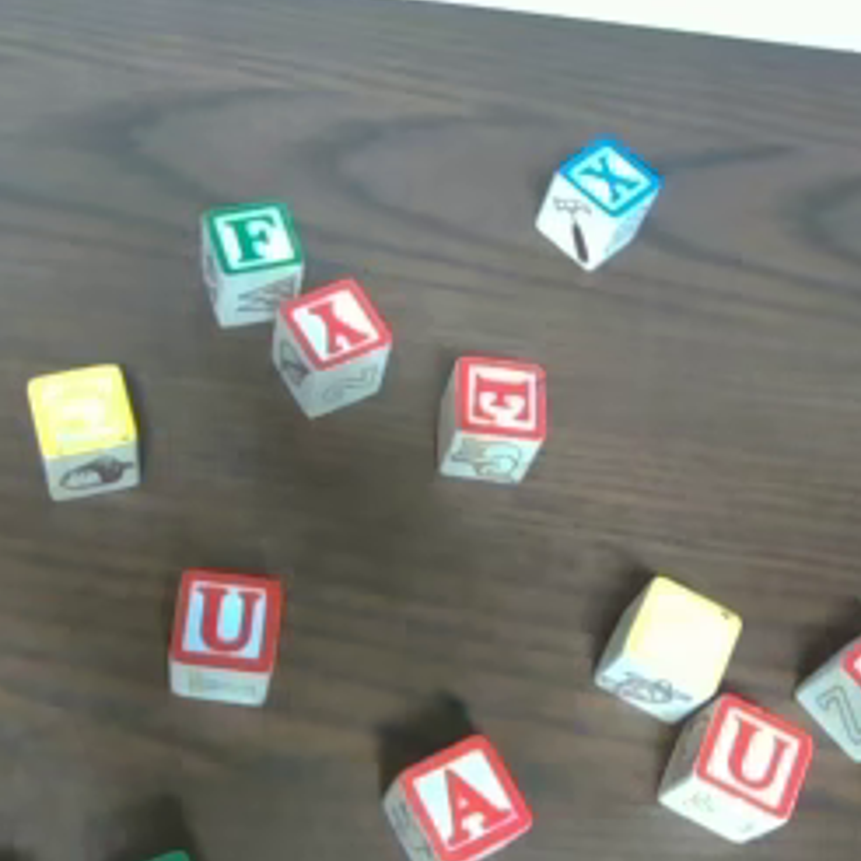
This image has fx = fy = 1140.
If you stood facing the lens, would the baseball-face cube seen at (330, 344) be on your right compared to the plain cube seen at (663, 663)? yes
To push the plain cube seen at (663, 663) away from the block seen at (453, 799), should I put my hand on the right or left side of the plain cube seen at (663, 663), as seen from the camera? left
